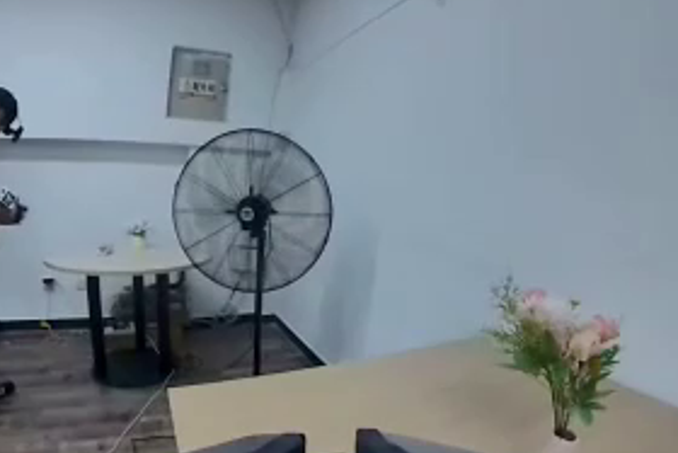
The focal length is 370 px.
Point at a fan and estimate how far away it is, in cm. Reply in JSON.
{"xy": [250, 197], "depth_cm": 170.9}
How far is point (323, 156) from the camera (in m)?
2.22
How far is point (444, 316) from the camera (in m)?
1.37
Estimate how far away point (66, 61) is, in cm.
206.1
